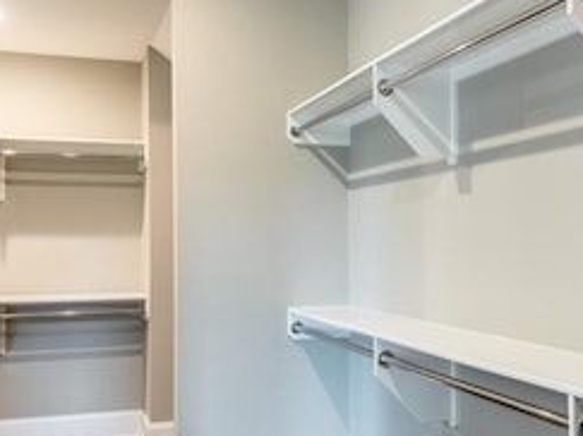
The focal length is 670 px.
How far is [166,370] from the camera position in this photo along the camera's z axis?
401cm

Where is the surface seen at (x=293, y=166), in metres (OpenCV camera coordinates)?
(0.01, -0.24, 3.25)

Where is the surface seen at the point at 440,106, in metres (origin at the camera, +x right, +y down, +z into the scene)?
(0.52, -0.39, 2.39)

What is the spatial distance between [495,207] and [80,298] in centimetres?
268

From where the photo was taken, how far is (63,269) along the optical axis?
428cm

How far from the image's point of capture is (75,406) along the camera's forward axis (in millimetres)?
4201

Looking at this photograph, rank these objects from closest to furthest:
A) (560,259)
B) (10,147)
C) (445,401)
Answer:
1. (560,259)
2. (445,401)
3. (10,147)

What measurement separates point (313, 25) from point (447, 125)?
1.20 metres

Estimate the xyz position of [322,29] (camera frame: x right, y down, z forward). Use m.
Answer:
(0.15, -0.91, 3.34)

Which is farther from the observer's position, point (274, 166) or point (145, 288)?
point (145, 288)

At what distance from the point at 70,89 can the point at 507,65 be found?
10.1ft

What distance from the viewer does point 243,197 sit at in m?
3.17

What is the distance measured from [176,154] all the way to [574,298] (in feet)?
6.15

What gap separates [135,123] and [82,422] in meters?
1.98

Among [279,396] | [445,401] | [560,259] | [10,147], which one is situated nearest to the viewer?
[560,259]

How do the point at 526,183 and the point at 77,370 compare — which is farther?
the point at 77,370

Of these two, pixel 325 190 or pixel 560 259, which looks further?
pixel 325 190

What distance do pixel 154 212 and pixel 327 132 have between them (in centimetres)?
135

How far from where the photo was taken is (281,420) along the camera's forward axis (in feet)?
10.4

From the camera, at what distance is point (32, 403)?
4115 mm

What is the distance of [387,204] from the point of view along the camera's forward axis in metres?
2.93

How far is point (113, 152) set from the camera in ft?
13.8

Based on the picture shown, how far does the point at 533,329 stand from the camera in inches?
79.2
